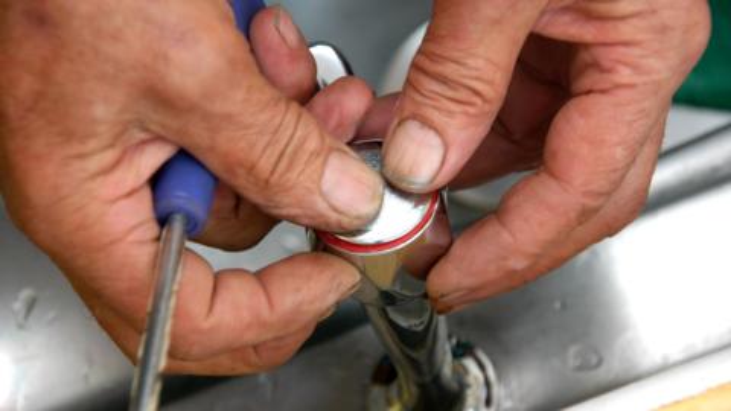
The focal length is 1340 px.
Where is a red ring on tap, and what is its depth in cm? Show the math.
Location: (381, 245)
Edge pixels: (325, 242), (433, 216)
Apparent span = sqrt((433 - 325)**2 + (242 - 216)**2) = 111 px
Real span ~ 2.8 cm
Distance from the camera = focal length * real span / apparent span = 1340 * 2.8 / 111 = 33.8 cm
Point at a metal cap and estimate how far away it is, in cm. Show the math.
Location: (390, 215)
Edge pixels: (370, 251), (379, 143)
Apparent span = sqrt((379 - 370)**2 + (251 - 143)**2) = 108 px
Real span ~ 2.7 cm
Distance from the camera = focal length * real span / apparent span = 1340 * 2.7 / 108 = 33.5 cm
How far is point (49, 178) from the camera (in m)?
0.326
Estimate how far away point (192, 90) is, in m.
0.312
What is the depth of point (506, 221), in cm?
38.4
